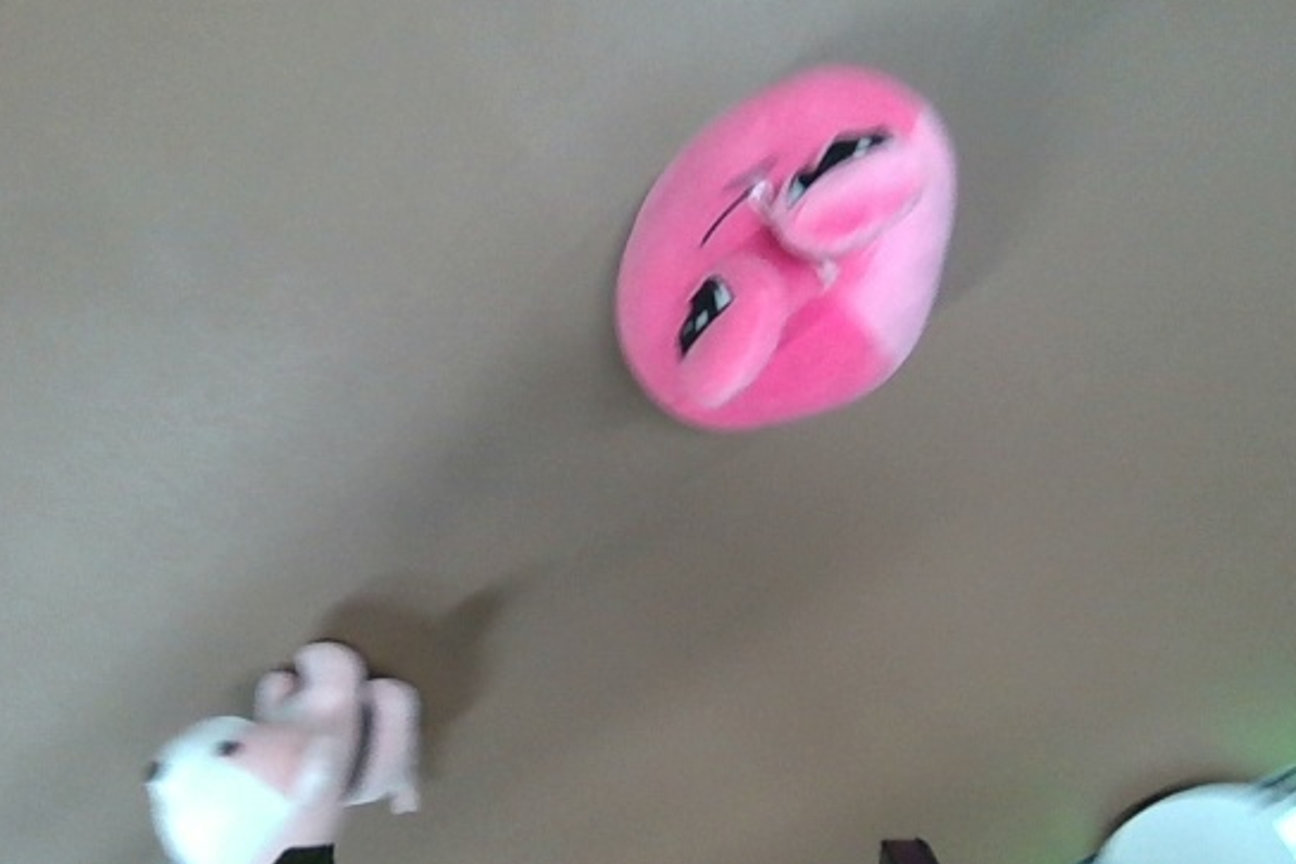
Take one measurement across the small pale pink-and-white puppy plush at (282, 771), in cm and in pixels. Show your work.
Real size ~ 18.1 cm
Edges: (162, 839), (415, 697)
Size in the image = sqrt((415 - 162)**2 + (839 - 697)**2) = 290 px
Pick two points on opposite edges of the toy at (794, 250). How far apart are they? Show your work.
Real size ~ 16.0 cm
Edges: (639, 212), (937, 286)
Size in the image = sqrt((937 - 639)**2 + (286 - 212)**2) = 307 px
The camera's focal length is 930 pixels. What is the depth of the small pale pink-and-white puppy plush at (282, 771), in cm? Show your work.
Depth = focal length * real size / size in the image = 930 * 18.1 / 290 = 58.0 cm
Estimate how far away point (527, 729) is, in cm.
69.2
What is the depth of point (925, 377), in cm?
55.6
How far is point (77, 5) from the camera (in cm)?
49.1
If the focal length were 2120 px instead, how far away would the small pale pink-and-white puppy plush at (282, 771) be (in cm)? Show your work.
Depth = focal length * real size / size in the image = 2120 * 18.1 / 290 = 132.3 cm
